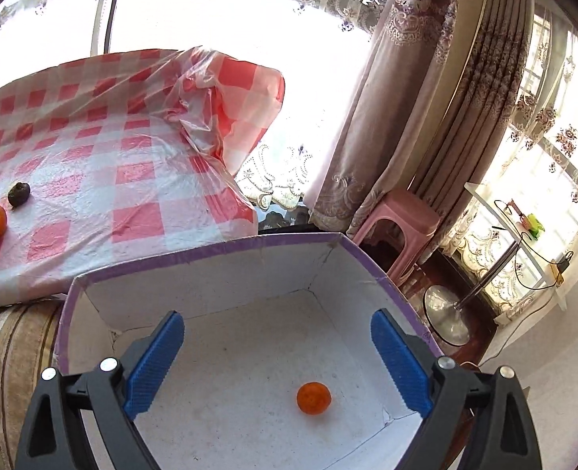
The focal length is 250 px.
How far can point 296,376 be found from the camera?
26.1 cm

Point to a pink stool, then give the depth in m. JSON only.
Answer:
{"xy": [399, 223], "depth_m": 0.990}

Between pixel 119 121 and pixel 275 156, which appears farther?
pixel 275 156

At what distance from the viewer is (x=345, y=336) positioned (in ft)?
1.02

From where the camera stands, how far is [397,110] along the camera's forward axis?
2.648ft

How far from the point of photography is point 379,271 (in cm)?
26.7

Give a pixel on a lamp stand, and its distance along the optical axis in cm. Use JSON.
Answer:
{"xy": [447, 323], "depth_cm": 110.7}

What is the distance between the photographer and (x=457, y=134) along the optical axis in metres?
1.03

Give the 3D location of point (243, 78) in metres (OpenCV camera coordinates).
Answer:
(-0.069, -0.252, 0.333)

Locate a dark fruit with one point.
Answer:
(19, 193)

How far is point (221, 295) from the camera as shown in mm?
281

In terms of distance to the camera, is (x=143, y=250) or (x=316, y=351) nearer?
(x=143, y=250)

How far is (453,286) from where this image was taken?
135.2cm

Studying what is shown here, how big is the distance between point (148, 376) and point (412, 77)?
1049mm

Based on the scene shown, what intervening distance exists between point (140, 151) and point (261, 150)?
758mm

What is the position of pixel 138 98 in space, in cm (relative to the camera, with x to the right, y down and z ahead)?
(-36.5, -34.3, 45.1)

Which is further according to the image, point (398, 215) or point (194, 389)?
point (398, 215)

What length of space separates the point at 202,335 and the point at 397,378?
0.25 metres

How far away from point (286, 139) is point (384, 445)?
1.07 metres

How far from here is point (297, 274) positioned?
326 millimetres
